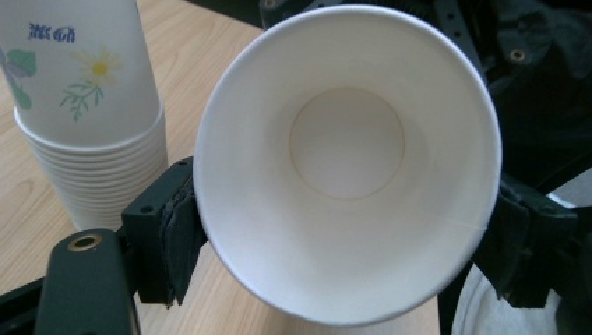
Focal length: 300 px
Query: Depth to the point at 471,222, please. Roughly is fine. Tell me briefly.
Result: Roughly 7 cm.
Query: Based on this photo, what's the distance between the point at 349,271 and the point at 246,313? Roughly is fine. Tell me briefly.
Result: 16 cm
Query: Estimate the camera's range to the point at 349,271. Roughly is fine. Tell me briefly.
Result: Maybe 9 cm.
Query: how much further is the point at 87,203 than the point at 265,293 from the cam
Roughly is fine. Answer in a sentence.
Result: It's 11 cm farther away.
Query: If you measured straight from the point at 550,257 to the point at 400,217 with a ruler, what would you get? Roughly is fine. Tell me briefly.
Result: approx 4 cm
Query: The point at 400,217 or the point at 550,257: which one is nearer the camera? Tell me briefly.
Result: Closer: the point at 550,257
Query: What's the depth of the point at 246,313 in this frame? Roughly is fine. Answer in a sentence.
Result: It's 22 cm away.
